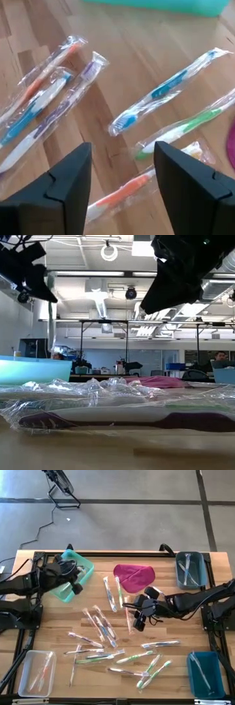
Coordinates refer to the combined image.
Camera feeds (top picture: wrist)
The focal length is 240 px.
* **finger-to-orange-handled toothbrush at column 121, row 192 gap (centimetres):** 14.3
